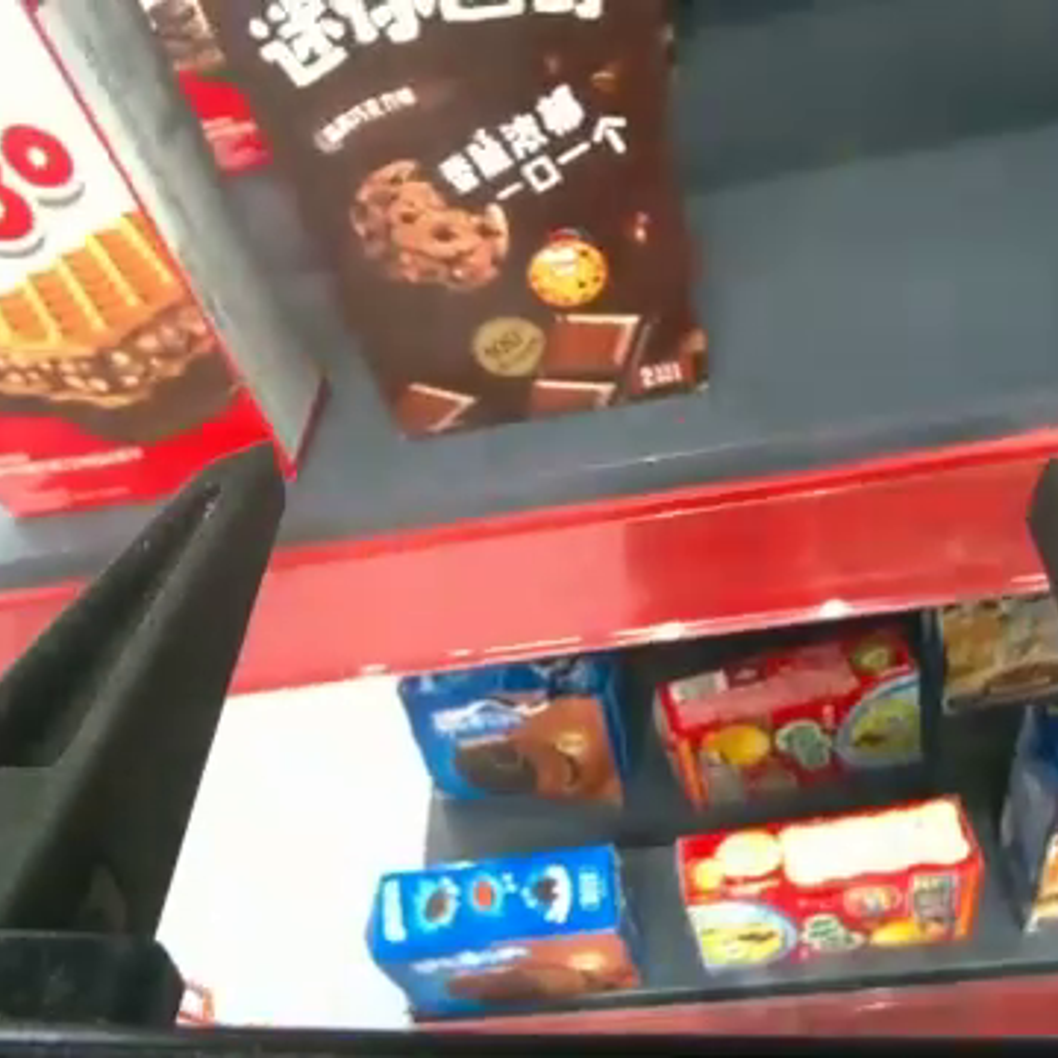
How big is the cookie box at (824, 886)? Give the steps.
Real size ≈ 13.8 cm
Endpoints: (687, 907), (981, 864)
Size in the image = √((981 − 687)² + (907 − 864)²) = 297 px
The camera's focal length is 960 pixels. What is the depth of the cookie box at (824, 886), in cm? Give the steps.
Distance from the camera = focal length × real size ÷ size in the image = 960 × 13.8 ÷ 297 = 44.6 cm
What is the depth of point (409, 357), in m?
0.238
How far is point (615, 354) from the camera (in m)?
0.240
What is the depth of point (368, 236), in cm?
21.4
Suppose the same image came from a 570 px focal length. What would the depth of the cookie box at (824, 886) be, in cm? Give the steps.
Distance from the camera = focal length × real size ÷ size in the image = 570 × 13.8 ÷ 297 = 26.5 cm
